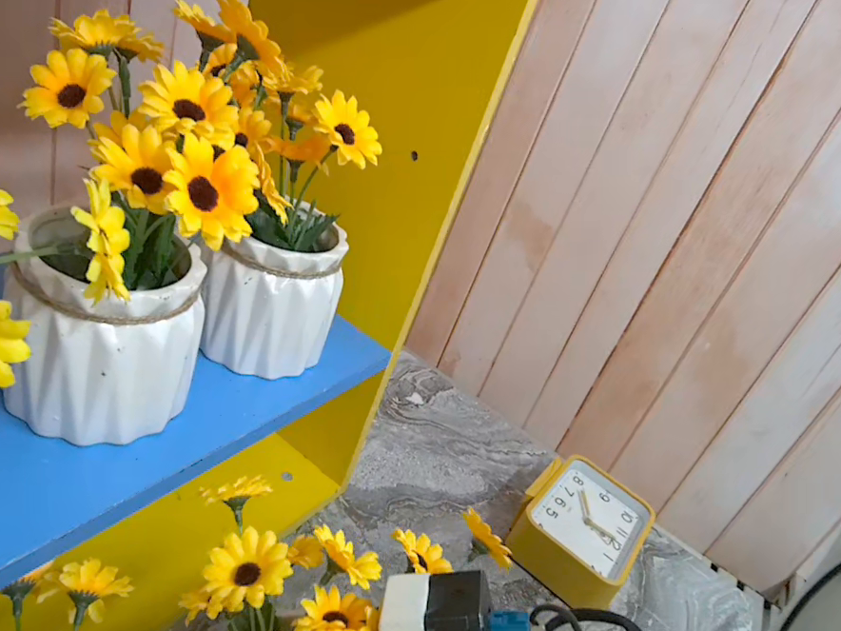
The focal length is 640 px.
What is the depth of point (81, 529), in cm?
27.5
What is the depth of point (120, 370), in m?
0.285
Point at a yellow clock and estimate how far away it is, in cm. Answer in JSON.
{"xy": [585, 522], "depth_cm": 57.8}
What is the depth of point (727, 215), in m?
0.637
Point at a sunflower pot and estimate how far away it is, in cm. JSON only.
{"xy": [275, 292], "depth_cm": 36.0}
